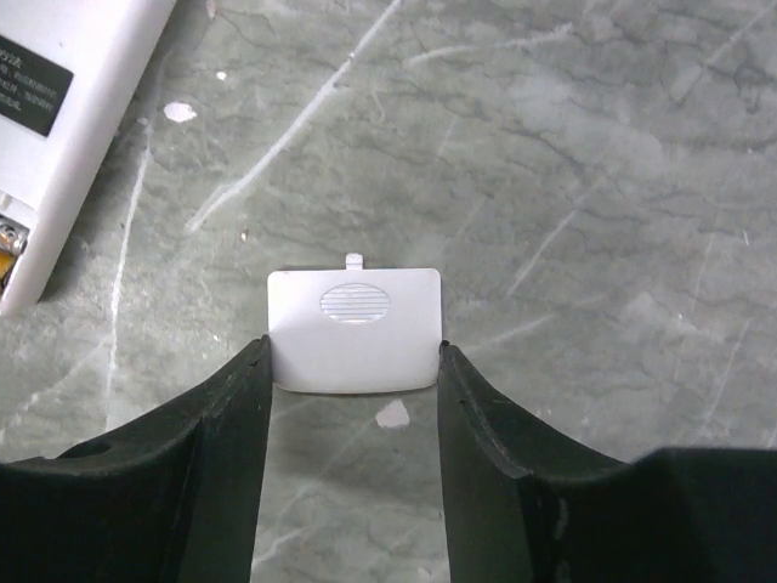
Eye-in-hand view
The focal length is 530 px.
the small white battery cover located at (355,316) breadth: 4.9 cm
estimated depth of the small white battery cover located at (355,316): 15.0 cm
